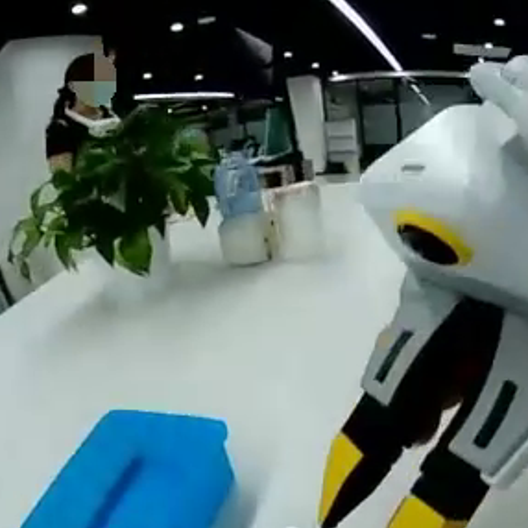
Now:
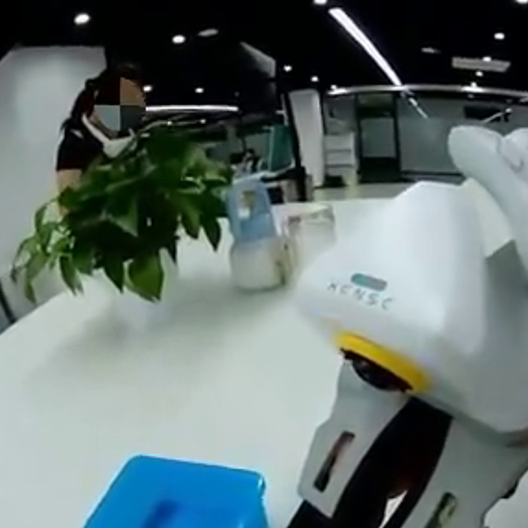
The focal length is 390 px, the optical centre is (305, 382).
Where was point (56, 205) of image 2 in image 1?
[50, 188]
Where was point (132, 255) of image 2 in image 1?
[121, 232]
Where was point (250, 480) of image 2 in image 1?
[215, 429]
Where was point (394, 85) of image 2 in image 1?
[395, 71]
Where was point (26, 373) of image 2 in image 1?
[23, 348]
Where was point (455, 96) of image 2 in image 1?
[457, 83]
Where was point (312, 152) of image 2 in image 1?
[312, 138]
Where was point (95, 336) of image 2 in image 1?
[88, 310]
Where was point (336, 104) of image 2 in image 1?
[338, 90]
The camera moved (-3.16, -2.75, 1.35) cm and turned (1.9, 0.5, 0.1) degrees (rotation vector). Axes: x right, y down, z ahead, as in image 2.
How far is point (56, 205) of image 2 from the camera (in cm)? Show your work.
Same point in image 1: (50, 188)
Lens distortion: too large to triangulate
Estimated depth ≈ 48.8 cm
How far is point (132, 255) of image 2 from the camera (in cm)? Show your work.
Same point in image 1: (121, 232)
Lens distortion: too large to triangulate
Estimated depth ≈ 52.9 cm
